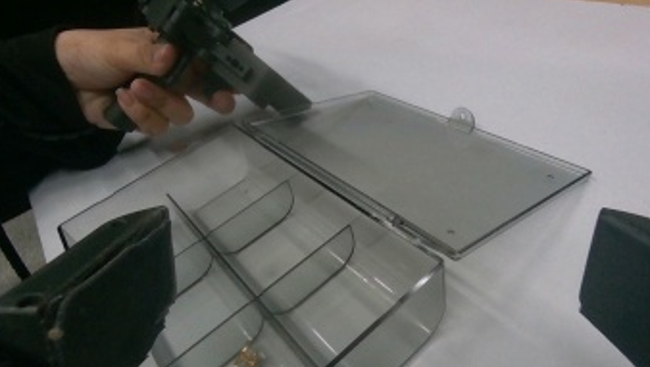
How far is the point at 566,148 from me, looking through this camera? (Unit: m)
0.253 meters
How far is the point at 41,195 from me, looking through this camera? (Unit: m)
0.364 meters
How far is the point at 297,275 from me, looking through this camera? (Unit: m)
0.227 meters
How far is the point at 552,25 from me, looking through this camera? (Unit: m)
0.374 meters
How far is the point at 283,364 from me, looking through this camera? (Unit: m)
0.190 meters
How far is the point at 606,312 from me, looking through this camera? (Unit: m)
0.079 meters
